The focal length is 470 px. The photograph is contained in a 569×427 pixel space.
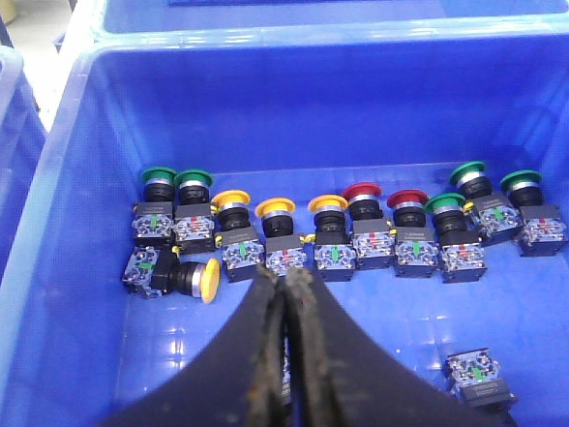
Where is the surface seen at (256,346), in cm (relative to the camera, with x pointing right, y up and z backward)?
(-0.5, -2.2, -8.0)

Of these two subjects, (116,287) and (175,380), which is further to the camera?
(116,287)

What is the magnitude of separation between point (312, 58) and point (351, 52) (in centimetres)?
3.2

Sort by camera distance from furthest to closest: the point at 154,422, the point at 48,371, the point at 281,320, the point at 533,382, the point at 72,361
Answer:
the point at 533,382, the point at 72,361, the point at 48,371, the point at 281,320, the point at 154,422

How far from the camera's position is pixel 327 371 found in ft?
0.23

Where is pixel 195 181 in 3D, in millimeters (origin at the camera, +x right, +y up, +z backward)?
(-84, 30, -450)

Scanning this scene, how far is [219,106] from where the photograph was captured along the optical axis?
416 mm

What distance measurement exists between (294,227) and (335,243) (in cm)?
5.3

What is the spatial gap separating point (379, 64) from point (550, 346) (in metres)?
0.27

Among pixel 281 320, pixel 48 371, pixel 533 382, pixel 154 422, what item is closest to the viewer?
pixel 154 422

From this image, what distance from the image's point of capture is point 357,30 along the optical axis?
0.38 meters

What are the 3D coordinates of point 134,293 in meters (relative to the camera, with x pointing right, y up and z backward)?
(-0.130, -0.070, -0.417)

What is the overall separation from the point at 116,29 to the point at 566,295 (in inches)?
18.45

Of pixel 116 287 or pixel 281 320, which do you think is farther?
pixel 116 287

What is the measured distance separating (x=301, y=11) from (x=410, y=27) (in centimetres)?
34.0

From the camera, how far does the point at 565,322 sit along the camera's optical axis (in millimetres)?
411

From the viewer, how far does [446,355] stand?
396mm

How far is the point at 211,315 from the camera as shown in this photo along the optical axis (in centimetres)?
41.2

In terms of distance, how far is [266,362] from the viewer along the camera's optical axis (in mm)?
78

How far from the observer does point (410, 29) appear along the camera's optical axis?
37.9 centimetres

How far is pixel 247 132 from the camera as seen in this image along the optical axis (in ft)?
1.46

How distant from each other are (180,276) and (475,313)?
0.835 ft

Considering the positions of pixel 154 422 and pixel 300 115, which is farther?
pixel 300 115
